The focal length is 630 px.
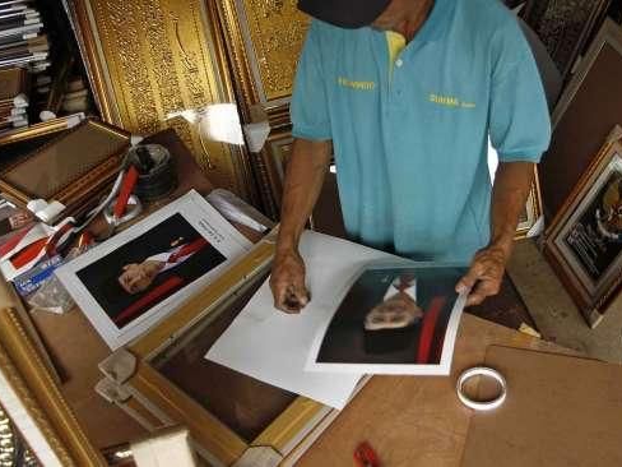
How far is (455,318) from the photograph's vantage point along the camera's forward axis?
108 cm

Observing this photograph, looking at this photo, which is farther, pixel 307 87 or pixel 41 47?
pixel 41 47

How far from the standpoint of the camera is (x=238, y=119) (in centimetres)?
252

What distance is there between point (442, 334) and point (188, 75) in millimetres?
1731

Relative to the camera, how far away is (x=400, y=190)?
5.04ft

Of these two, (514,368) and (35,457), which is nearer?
(35,457)

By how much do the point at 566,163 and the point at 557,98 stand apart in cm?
33

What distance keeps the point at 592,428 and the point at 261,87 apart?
6.36 ft

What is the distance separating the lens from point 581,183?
2.41m

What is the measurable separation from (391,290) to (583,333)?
157 centimetres

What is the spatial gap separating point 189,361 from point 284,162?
156cm

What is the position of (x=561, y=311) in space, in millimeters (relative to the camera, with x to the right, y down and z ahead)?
(1022, 320, 2514)

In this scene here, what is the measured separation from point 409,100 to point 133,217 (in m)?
0.77

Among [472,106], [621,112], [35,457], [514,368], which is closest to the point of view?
[35,457]

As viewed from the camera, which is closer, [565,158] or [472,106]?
[472,106]

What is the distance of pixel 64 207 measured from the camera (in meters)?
1.64

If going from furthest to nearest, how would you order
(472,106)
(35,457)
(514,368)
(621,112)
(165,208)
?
(621,112), (165,208), (472,106), (514,368), (35,457)

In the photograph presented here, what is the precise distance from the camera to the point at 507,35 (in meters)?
1.20

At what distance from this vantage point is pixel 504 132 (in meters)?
1.32

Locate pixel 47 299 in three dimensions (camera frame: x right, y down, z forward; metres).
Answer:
(-0.59, 0.15, 1.43)

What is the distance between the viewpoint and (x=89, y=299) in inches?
55.5

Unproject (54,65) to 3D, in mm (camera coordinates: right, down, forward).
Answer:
(-1024, -669, 2556)

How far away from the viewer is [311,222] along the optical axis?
8.08 ft
